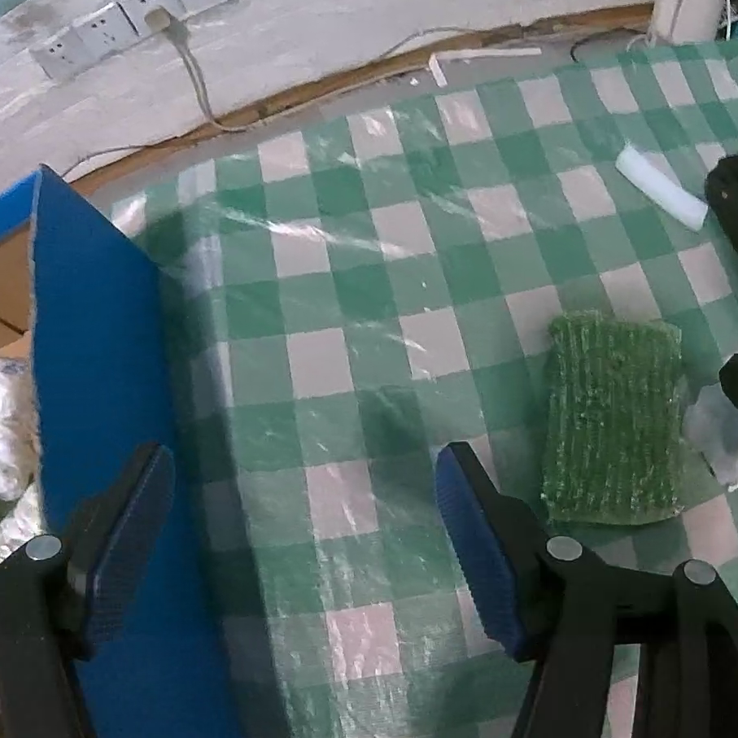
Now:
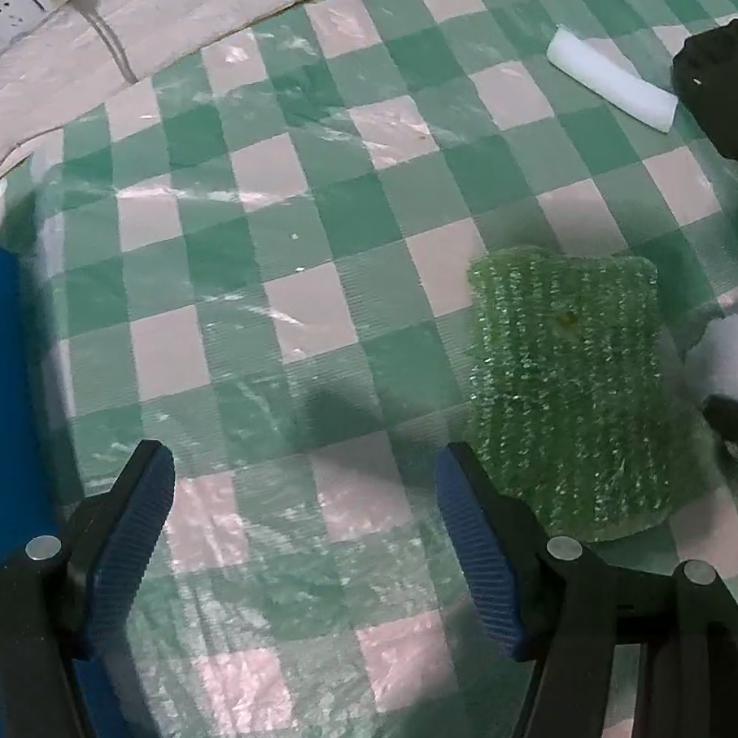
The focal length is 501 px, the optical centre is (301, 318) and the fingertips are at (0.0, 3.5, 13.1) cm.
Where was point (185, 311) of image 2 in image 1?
[333, 331]
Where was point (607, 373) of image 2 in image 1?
[643, 404]
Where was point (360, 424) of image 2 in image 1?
[469, 430]
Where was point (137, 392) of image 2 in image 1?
[291, 392]
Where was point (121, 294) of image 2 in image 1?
[277, 312]
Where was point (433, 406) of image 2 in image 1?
[520, 420]
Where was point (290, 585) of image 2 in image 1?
[410, 551]
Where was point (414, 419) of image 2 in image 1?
[507, 429]
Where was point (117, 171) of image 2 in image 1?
[270, 208]
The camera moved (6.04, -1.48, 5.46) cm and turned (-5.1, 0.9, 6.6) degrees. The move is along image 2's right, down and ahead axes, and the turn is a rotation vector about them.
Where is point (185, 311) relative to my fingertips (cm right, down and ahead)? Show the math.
Same point in image 1: (333, 331)
Lens distortion: small
Without the rotation = (333, 331) rotated by (5.1, -0.9, -6.6) degrees = (324, 283)
Parallax in x = 324 - 185 = 139 px
Pixels from centre = 324 - 301 = 23 px
Depth = (focal length * move right - pixels from centre * move ahead) / parallax = (501 * 6.04 - 23 * 5.46) / 139 = (3026.04 - 125.58) / 139 = 2900.46 / 139 = 20.9 cm
Right of the camera: about -5.0 cm
Down from the camera: about -0.3 cm
From the fingertips = (right, down, depth) - fingertips = (-5.0, -0.3, 20.9) - (0.0, 3.5, 13.1) = (-5.0, -3.8, 7.8) cm
Is that point where the fingertips would close? no
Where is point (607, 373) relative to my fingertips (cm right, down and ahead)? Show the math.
Same point in image 1: (643, 404)
Lens distortion: noticeable, but triangulation still works here
Without the rotation = (643, 404) rotated by (5.1, -0.9, -6.6) degrees = (634, 320)
Parallax in y = 320 - 373 = -53 px
Pixels from centre = 320 - 318 = 2 px
Depth = (focal length * move down - pixels from centre * move ahead) / parallax = (501 * (-1.48) - 2 * 5.46) / (-53) = (-741.48 - 10.92) / (-53) = -752.4 / (-53) = 14.2 cm
Right of the camera: about 10.1 cm
Down from the camera: about 1.8 cm
From the fingertips = (right, down, depth) - fingertips = (10.1, 1.8, 14.2) - (0.0, 3.5, 13.1) = (10.1, -1.7, 1.1) cm
Is that point where the fingertips would close? no
